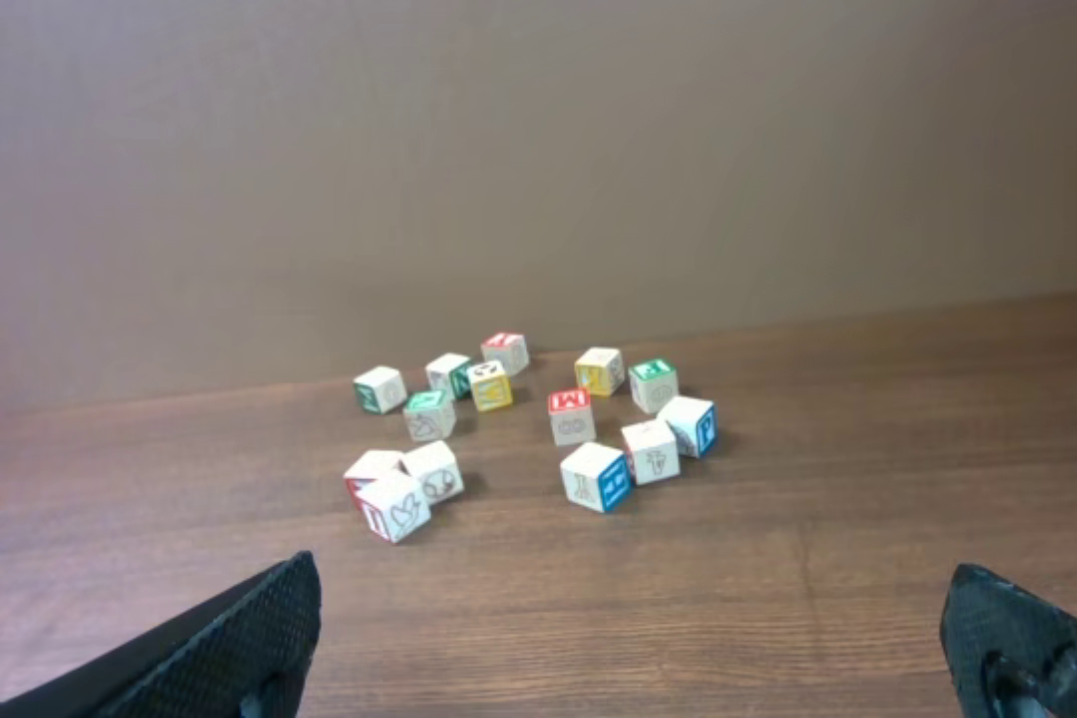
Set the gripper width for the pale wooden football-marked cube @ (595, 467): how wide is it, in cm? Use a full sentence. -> Side to side, the width of the pale wooden football-marked cube @ (595, 467) is about 4.2 cm.
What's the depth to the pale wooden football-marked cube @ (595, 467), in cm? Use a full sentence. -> The pale wooden football-marked cube @ (595, 467) is at a depth of 40.2 cm.
